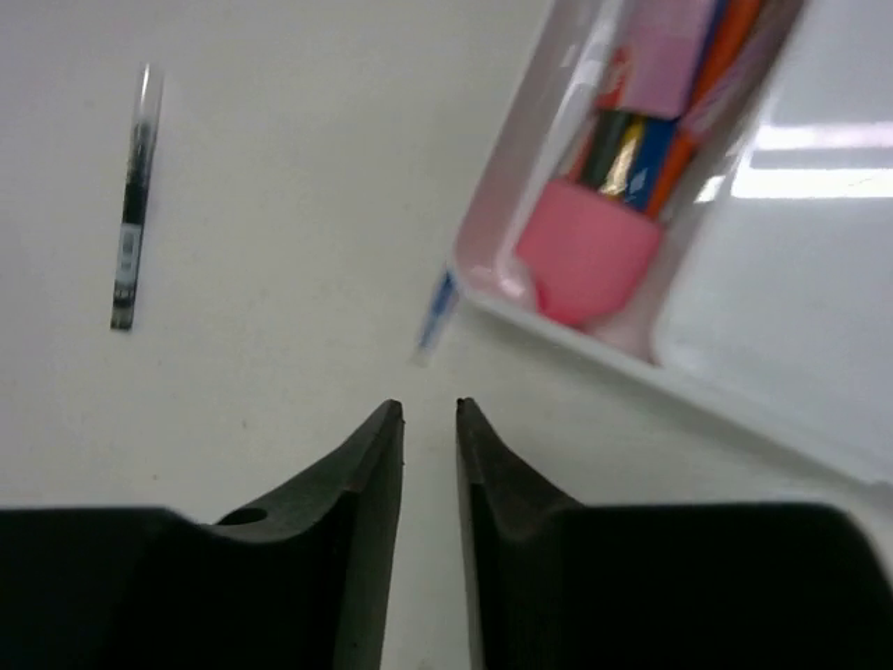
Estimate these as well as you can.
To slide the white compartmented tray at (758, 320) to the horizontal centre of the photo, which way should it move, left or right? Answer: left
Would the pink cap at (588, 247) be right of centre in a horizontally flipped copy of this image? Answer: no
